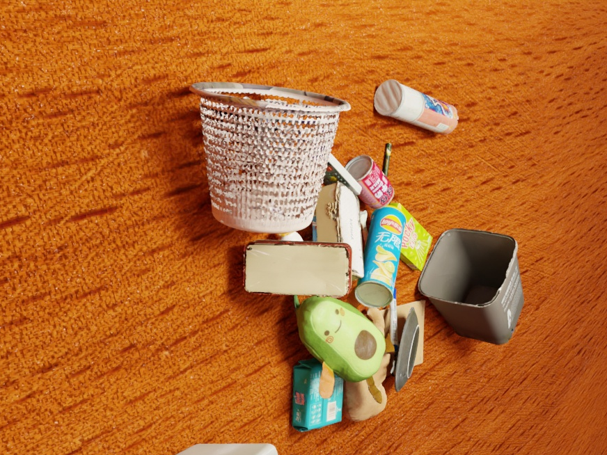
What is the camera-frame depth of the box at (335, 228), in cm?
112.2
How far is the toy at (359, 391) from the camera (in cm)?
125.7
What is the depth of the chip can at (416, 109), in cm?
132.9
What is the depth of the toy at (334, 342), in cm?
114.2
